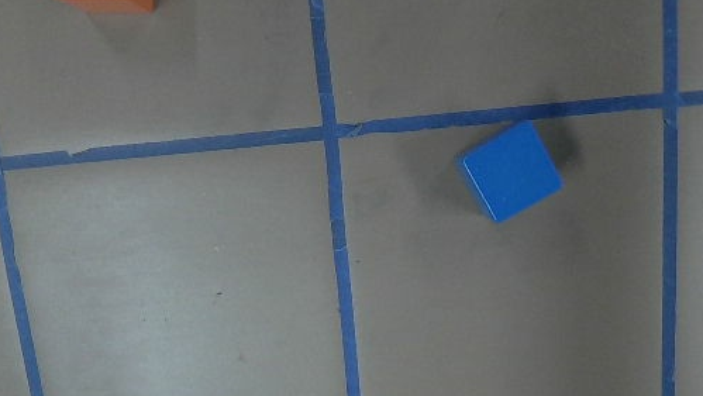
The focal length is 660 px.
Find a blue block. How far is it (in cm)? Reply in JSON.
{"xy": [510, 171], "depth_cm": 41.9}
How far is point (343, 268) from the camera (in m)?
0.48
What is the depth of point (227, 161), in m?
0.47
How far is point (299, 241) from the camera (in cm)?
48.2
